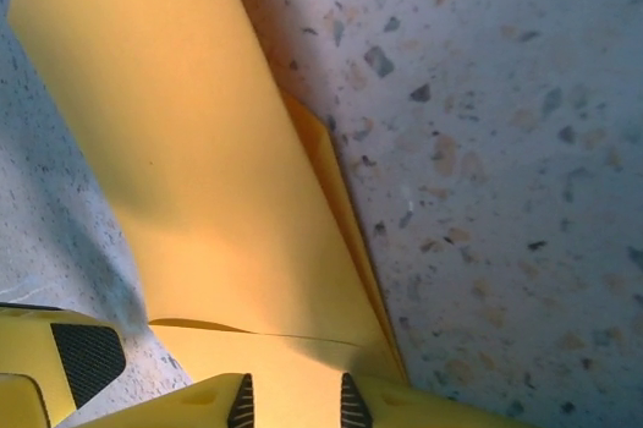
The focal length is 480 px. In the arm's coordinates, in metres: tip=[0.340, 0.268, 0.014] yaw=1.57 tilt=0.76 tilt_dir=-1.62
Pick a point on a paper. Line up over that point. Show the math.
Paper: pixel (128, 21)
Spot straight below the gripper: (323, 377)
Gap right in the picture ≈ -0.053 m
Gap up in the picture ≈ 0.067 m
Picture right, in the arm's axes = (cos(yaw), sin(yaw)) = (cos(1.57), sin(1.57)) = (0.001, 1.000)
Picture up, in the arm's axes = (-sin(yaw), cos(yaw)) = (-1.000, 0.001)
Move = gap right × picture right + gap up × picture up = -0.053 × (0.001, 1.000) + 0.067 × (-1.000, 0.001) = (-0.067, -0.053) m
Goal = tip + move = (0.340, 0.268) + (-0.067, -0.053) = (0.273, 0.215) m
Length of the move = √((-0.067)² + (-0.053)²) = 0.085 m
Lined up to begin with (within 0.02 m)? 0.085 ≥ 0.02, so no
